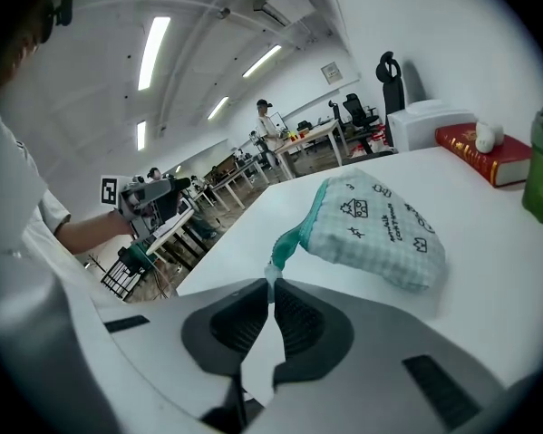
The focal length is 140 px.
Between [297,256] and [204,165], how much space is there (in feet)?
19.899

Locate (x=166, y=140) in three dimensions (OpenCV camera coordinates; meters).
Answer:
(-3.729, -2.667, 3.755)

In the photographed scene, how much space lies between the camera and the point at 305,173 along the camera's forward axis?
293.0 centimetres

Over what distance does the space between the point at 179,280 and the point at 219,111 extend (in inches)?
234.85

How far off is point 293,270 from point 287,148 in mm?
2215

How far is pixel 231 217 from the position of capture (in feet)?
10.463

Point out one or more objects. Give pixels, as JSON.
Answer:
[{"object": "pouch", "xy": [374, 221]}]

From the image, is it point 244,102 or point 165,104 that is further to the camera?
point 244,102

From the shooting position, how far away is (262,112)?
6.708 ft

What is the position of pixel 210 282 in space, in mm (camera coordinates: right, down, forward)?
(-160, 173, 328)

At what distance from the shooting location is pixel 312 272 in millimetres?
212

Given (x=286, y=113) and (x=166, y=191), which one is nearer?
(x=166, y=191)

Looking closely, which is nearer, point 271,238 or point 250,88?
point 271,238

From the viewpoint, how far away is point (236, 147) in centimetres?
588.7

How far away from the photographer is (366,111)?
2612 mm

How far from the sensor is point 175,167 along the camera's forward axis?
4.278 meters

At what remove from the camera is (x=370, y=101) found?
2479 mm

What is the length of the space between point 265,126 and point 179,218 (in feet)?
6.914
